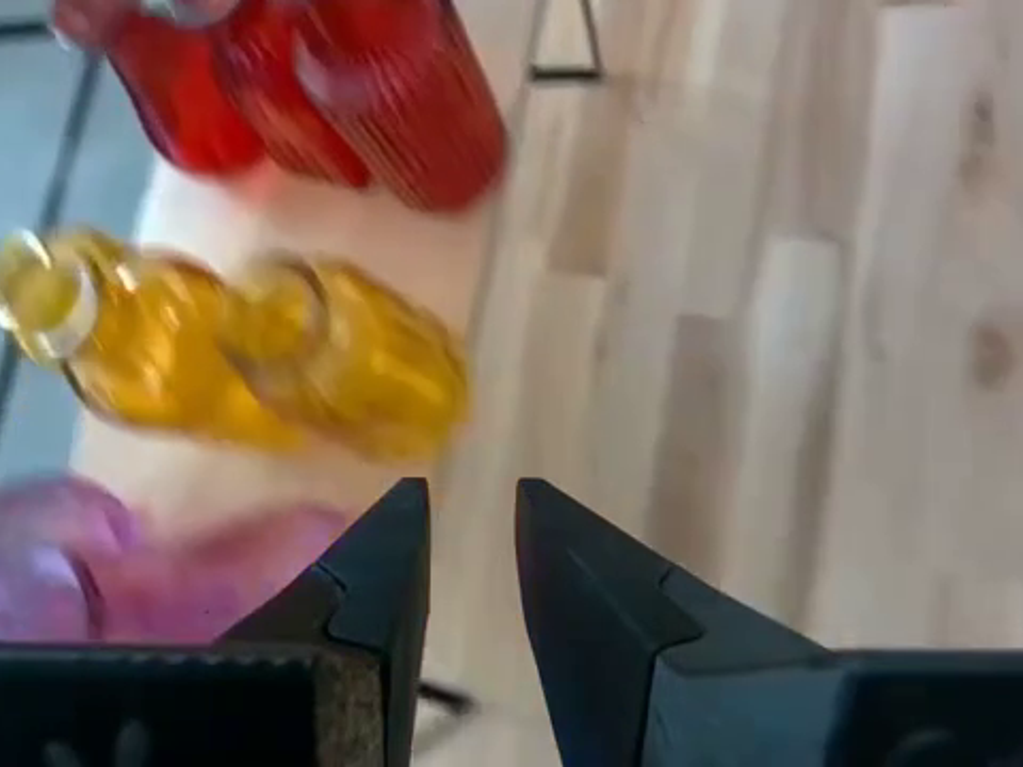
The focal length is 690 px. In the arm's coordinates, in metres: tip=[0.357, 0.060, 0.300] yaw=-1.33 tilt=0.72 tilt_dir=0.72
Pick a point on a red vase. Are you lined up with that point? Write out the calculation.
Red vase: pixel (393, 75)
Where the gripper would land, going straight down: (649, 562)
Error right in the image ≈ -0.046 m
Error up in the image ≈ 0.150 m
Image right, in the arm's axes = (cos(yaw), sin(yaw)) = (cos(-1.33), sin(-1.33)) = (0.238, -0.971)
Image up, in the arm's axes = (-sin(yaw), cos(yaw)) = (0.971, 0.238)
Move = error right · image right + error up · image up = -0.046 · (0.238, -0.971) + 0.150 · (0.971, 0.238) = (0.135, 0.080) m
New position = tip + move = (0.357, 0.060) + (0.135, 0.080) = (0.492, 0.140) m
Length of the move = √(0.135² + 0.080²) = 0.157 m
Lined up (within 0.02 m)? 0.157 ≥ 0.02, so no
